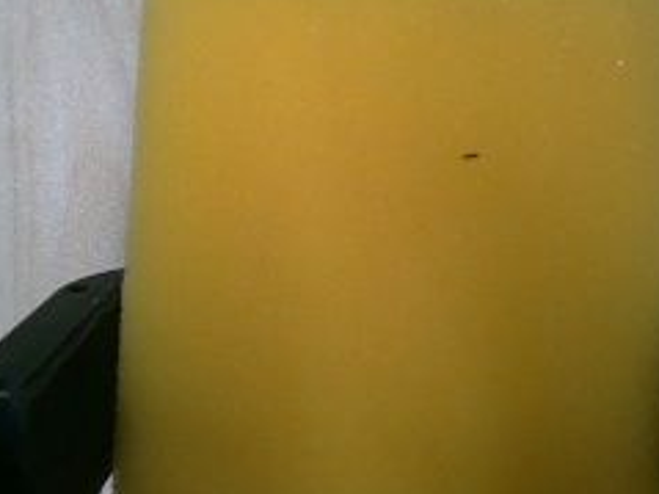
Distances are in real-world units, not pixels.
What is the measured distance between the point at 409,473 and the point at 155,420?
2.7cm

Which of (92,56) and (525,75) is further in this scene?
(92,56)

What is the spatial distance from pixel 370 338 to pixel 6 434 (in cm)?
3.7

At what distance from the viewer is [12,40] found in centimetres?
11.0

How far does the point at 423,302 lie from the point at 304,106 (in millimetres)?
29

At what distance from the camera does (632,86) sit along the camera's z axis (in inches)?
3.03

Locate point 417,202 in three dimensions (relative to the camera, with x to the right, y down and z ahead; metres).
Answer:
(0.010, -0.005, 0.071)

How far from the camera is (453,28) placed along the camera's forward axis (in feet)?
0.251

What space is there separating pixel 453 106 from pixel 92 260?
2.73 inches

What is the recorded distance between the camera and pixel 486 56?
0.076m

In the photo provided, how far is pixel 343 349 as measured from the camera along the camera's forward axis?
0.208ft

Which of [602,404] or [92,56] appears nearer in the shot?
[602,404]

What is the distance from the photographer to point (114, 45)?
4.36 inches

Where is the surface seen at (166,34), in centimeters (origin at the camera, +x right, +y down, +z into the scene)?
(-2.1, -2.7, 7.7)

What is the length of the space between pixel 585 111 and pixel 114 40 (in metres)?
0.083

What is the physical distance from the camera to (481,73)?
0.249 feet

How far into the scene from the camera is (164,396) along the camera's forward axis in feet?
0.203

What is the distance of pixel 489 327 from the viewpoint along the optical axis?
6.5 cm

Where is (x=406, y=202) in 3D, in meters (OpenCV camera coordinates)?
(0.009, -0.005, 0.072)

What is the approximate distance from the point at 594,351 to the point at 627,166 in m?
0.026
